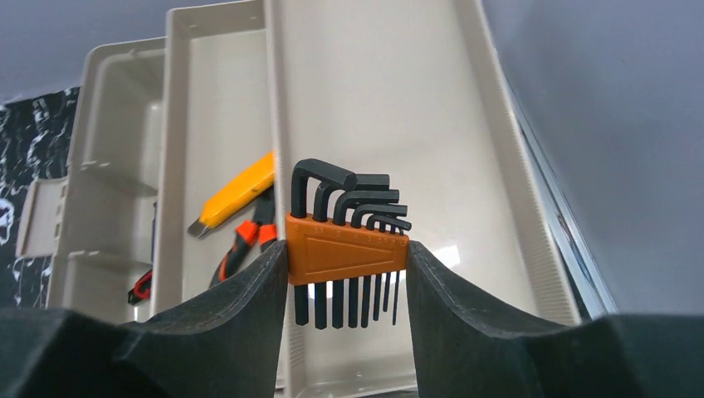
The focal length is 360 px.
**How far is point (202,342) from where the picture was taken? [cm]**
5.7 centimetres

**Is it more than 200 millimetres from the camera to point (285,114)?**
yes

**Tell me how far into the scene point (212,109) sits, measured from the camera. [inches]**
15.0 inches

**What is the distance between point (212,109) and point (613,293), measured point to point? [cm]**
50.5 centimetres

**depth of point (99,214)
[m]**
0.418 metres

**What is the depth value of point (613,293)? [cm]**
42.4 centimetres

